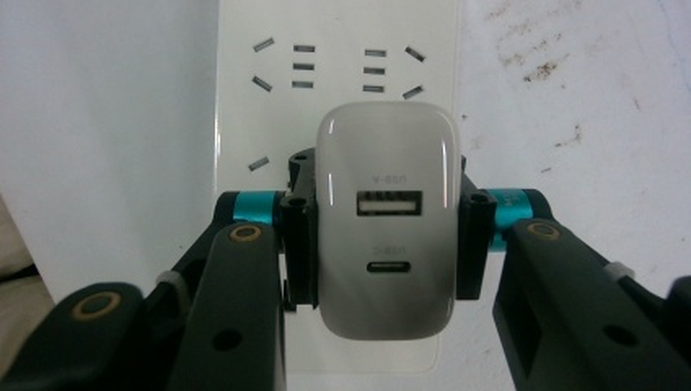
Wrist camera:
If objects are stored in an array ordered by image column, with index 0 at the left, which gets index 0: the white USB charger at [385, 220] or the strip at [245, 105]?
A) the white USB charger B) the strip
=> B
Sweeping the gripper from the image's left edge toward its right edge, which object does it meet first, the strip at [245, 105] or the white USB charger at [385, 220]?
A) the strip B) the white USB charger
=> A
